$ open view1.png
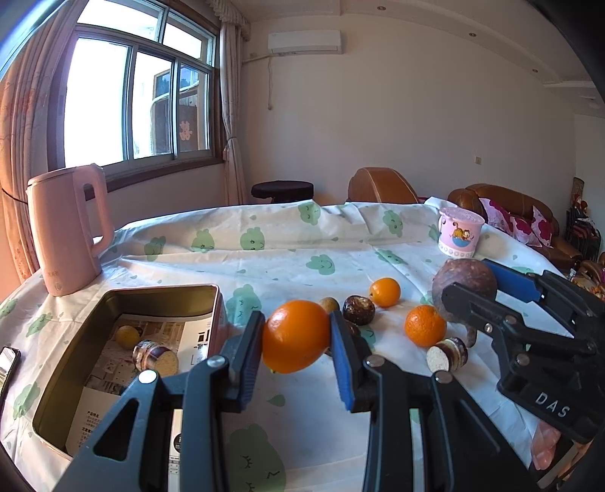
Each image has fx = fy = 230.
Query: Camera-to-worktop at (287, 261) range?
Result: Approximately 37.0 centimeters
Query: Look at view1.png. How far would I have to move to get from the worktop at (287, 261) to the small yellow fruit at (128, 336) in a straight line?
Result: Approximately 25.7 centimeters
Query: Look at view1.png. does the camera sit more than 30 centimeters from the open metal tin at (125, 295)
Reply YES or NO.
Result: NO
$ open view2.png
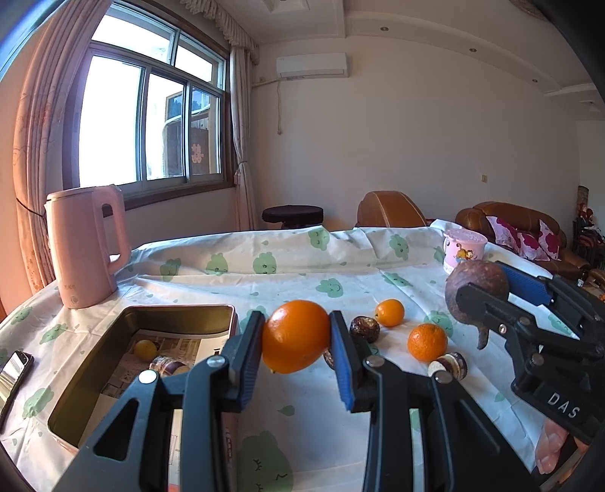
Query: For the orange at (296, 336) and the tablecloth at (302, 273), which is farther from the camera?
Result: The tablecloth
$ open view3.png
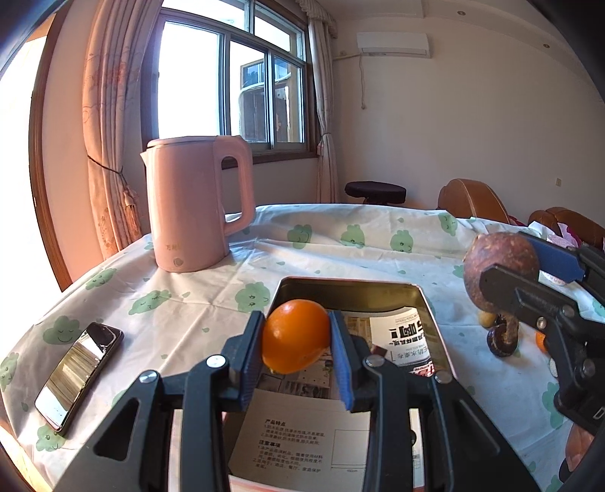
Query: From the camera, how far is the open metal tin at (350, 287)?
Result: Approximately 23.9 centimeters
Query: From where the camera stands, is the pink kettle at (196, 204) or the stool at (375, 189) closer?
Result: The pink kettle
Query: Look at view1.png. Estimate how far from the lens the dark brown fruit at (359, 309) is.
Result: Approximately 23.4 centimeters
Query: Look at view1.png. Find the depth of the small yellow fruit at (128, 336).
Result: Approximately 18.1 centimeters
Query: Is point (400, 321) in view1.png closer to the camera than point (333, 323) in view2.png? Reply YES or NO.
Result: NO
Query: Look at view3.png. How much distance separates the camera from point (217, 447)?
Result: Approximately 4.2 centimeters
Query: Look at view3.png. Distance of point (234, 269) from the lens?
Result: Approximately 35.3 centimeters
